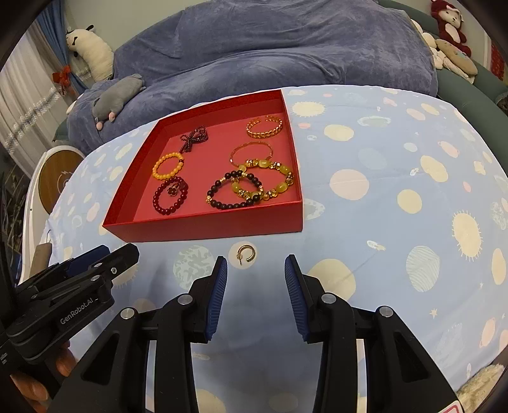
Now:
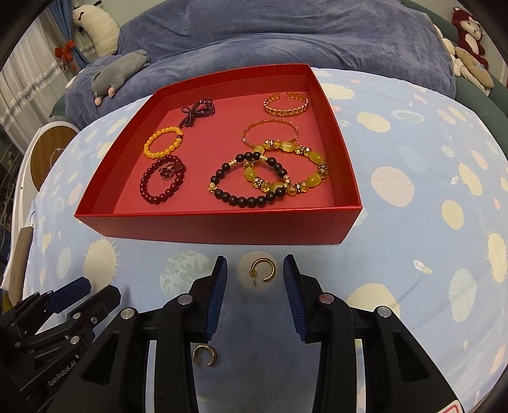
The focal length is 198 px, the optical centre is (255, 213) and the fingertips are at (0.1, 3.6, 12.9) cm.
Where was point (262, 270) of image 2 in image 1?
[246, 254]
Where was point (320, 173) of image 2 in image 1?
[286, 182]
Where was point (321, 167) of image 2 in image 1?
[288, 177]
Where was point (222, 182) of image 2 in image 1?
[216, 195]
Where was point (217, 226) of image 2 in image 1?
[213, 225]
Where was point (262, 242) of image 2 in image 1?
[245, 234]
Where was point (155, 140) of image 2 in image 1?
[161, 164]
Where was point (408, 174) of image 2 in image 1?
[364, 173]
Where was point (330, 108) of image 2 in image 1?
[291, 133]
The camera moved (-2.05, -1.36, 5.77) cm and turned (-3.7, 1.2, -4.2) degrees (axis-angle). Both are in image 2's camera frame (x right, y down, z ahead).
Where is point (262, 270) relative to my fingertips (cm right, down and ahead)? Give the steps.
Match in image 1: (246, 254)
Lens distortion: small
Without the rotation = (246, 254) rotated by (3.7, -1.2, 4.2) degrees = (239, 240)
Parallax in y = 240 - 270 = -30 px
Pixels from centre = 240 - 213 = 27 px
Depth = (focal length * move down - pixels from centre * move ahead) / parallax = (198 * (-1.36) - 27 * 5.77) / (-30) = (-269.28 - 155.79) / (-30) = -425.07 / (-30) = 14.2 cm
Right of the camera = (x - centre x) * depth / focal length = (262 - 255) * 14.2 / 198 = 0.5 cm
Down from the camera = (y - centre y) * depth / focal length = (270 - 213) * 14.2 / 198 = 4.1 cm
From the fingertips = (right, down, depth) - fingertips = (0.5, 4.1, 14.2) - (0.1, 3.6, 12.9) = (0.4, 0.5, 1.3) cm
Between the fingers? maybe
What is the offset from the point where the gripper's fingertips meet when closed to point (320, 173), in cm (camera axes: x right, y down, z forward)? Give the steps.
Match in image 1: (286, 182)
Lens distortion: too large to triangulate
Depth: about 15.8 cm
Right of the camera: about 5.5 cm
Down from the camera: about -3.4 cm
From the fingertips = (right, down, depth) - fingertips = (5.5, -3.4, 15.8) - (0.1, 3.6, 12.9) = (5.4, -7.0, 2.9) cm
Between the fingers? no
